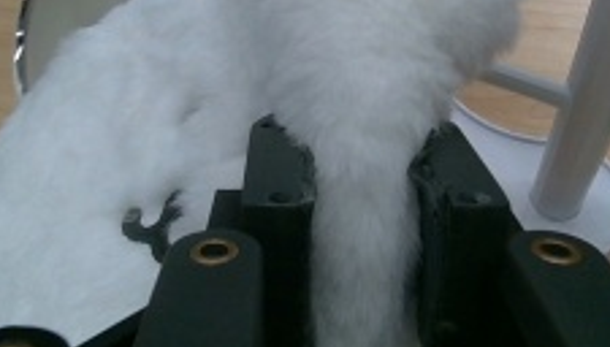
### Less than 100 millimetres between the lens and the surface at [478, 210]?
Yep

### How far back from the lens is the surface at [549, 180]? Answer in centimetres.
21.8 centimetres

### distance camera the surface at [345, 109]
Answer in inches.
3.4 inches

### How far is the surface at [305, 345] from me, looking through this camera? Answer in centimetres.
8.4 centimetres

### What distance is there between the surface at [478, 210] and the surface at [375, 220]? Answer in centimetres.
1.5 centimetres

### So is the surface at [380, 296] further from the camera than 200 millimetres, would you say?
Nope

